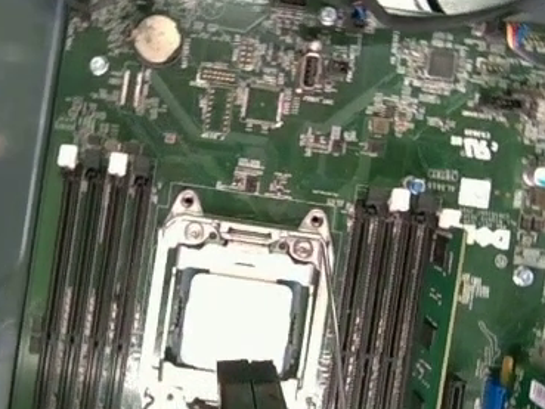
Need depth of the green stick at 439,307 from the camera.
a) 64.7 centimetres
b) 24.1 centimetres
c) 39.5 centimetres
b)
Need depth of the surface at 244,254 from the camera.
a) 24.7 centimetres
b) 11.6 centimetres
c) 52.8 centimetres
a)
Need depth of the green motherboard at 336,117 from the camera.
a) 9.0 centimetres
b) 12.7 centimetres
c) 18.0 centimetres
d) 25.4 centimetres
d)
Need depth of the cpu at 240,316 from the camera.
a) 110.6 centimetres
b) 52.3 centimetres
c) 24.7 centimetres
c)
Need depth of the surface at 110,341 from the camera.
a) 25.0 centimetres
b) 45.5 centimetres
a)
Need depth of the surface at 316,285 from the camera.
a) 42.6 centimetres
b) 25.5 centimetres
b)
